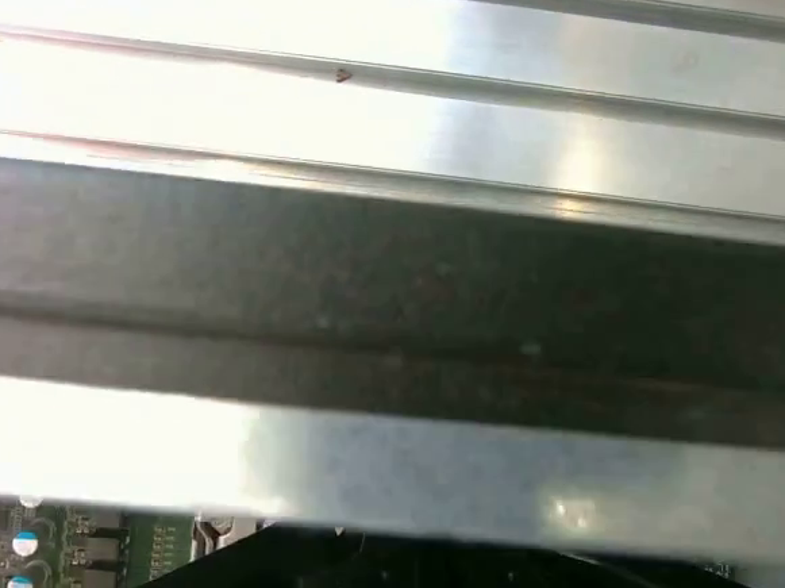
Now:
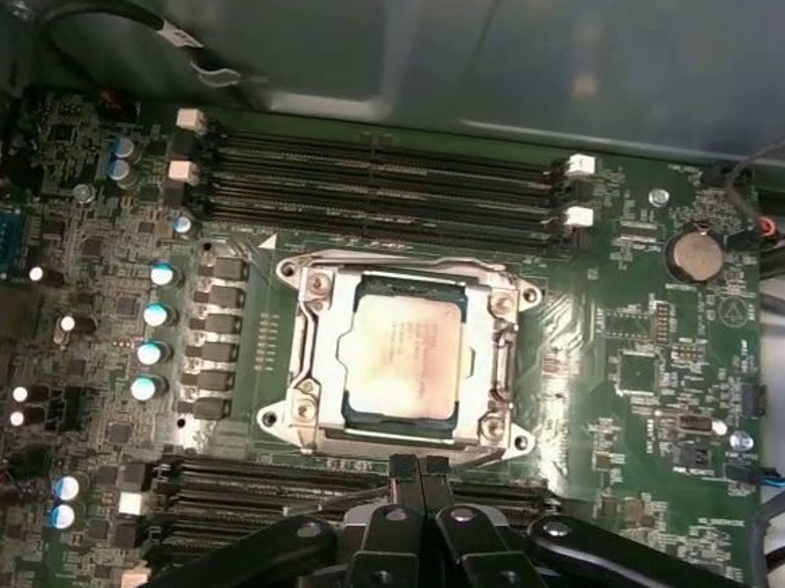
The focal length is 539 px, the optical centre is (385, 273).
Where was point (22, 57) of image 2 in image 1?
out of view
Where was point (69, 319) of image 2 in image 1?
out of view
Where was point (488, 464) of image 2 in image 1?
out of view
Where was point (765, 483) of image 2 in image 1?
out of view
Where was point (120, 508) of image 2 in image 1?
out of view
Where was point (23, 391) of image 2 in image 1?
out of view
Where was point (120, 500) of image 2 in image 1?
out of view
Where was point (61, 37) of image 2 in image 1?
out of view
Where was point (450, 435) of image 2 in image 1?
out of view
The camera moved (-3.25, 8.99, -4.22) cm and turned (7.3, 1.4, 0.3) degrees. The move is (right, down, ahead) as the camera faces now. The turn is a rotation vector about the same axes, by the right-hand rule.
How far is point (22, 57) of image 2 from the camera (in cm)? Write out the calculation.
In image 1: out of view, so can't triangulate
Depth: about 17.1 cm
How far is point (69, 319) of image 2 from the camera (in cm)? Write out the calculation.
In image 1: out of view, so can't triangulate
Depth: about 18.7 cm
